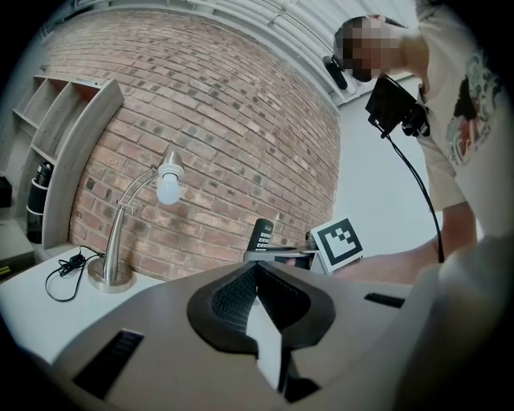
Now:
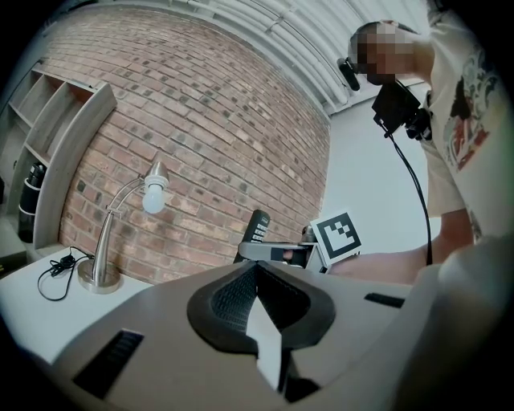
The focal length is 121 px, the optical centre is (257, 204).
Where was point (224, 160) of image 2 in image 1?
[237, 151]
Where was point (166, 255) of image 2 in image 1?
[181, 251]
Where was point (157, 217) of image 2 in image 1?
[170, 212]
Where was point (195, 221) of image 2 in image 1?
[210, 215]
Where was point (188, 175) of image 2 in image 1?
[201, 167]
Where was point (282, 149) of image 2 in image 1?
[294, 140]
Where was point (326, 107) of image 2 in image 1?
[334, 98]
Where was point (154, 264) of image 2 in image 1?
[168, 260]
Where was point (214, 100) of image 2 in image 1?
[223, 93]
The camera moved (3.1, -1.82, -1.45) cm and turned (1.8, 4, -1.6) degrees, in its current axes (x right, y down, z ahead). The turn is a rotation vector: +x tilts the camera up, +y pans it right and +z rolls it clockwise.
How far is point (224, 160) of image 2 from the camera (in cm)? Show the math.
Same point in image 1: (237, 151)
Lens distortion: small
With the camera's turn undone = (237, 151) rotated by (-1.8, -4, 1.6) degrees = (230, 154)
Parallax in x = 230 − 224 = 6 px, too small to triangulate
Depth by eye ≈ 50.7 cm
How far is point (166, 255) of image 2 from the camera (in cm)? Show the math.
Same point in image 1: (181, 251)
Lens distortion: too large to triangulate
Depth by eye ≈ 37.3 cm
